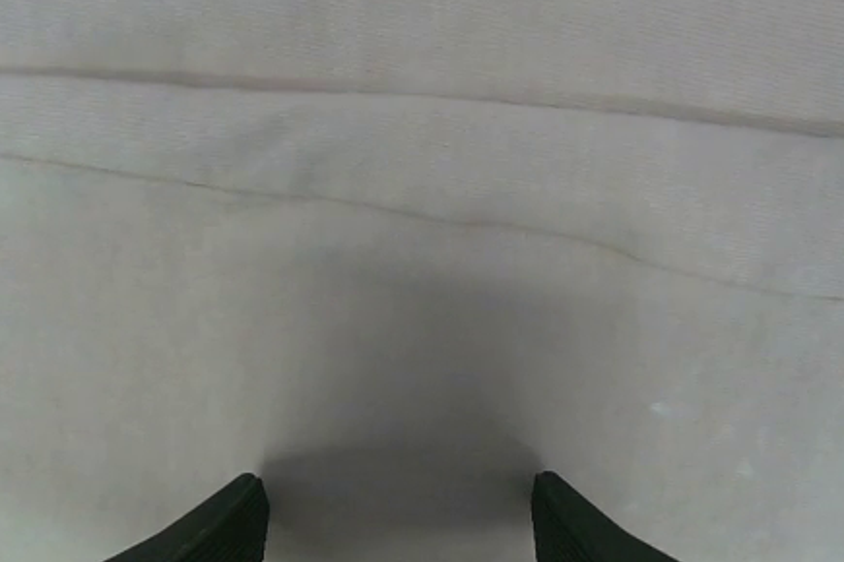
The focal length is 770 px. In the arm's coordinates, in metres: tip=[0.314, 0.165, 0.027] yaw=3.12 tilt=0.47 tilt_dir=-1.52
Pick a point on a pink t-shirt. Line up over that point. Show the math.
Pink t-shirt: at (420, 212)
Going straight down, the gripper lands at: (398, 471)
Error right in the picture: about 0.006 m
Error up in the picture: about 0.053 m
Picture right, in the arm's axes = (cos(yaw), sin(yaw)) = (cos(3.12), sin(3.12)) = (-1.000, 0.022)
Picture up, in the arm's axes = (-sin(yaw), cos(yaw)) = (-0.022, -1.000)
Move = error right * picture right + error up * picture up = 0.006 * (-1.000, 0.022) + 0.053 * (-0.022, -1.000) = (-0.007, -0.053) m
Target = tip + move = (0.314, 0.165) + (-0.007, -0.053) = (0.307, 0.112) m
Length of the move = sqrt((-0.007)^2 + (-0.053)^2) = 0.053 m
Lined up before the move (within 0.02 m)? 0.053 >= 0.02, so no
